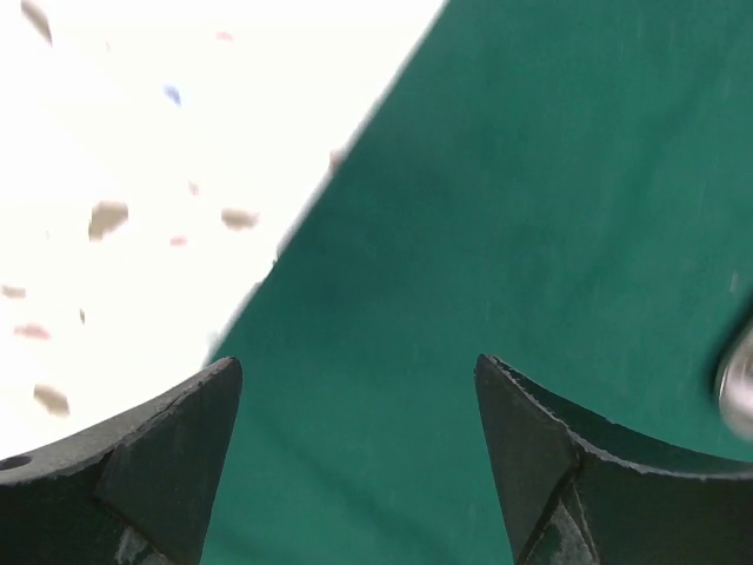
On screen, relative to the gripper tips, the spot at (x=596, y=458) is lower.
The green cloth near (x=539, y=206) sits 11.2 cm from the gripper's fingertips.
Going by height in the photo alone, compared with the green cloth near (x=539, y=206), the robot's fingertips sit lower.
